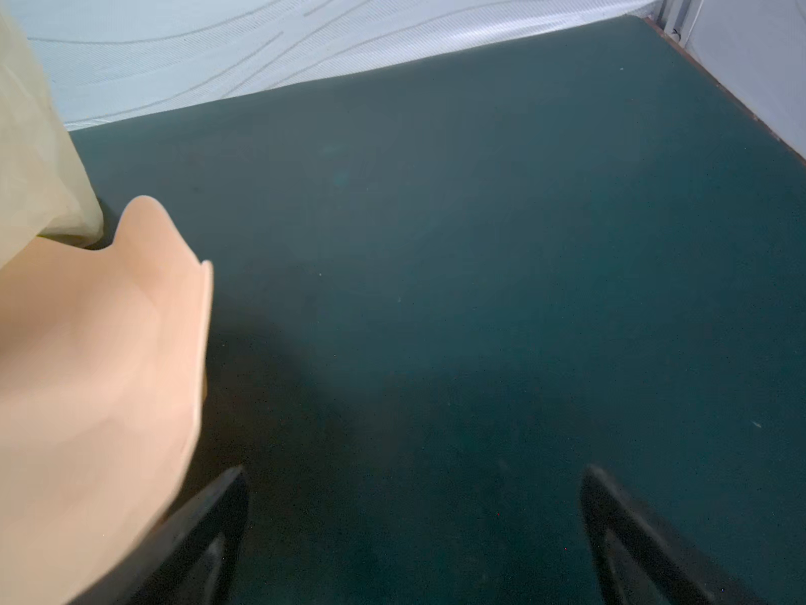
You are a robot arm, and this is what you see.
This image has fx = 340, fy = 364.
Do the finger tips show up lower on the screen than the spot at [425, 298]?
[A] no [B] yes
[B]
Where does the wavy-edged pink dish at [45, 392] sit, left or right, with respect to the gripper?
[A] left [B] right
[A]
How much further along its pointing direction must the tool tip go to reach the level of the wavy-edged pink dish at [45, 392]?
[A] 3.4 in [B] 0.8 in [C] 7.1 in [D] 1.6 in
[A]
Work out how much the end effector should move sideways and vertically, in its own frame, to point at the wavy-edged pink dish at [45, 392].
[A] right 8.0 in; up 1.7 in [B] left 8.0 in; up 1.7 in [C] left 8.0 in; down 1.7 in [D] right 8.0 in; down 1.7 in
[C]
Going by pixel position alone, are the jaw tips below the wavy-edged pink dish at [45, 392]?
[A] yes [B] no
[A]
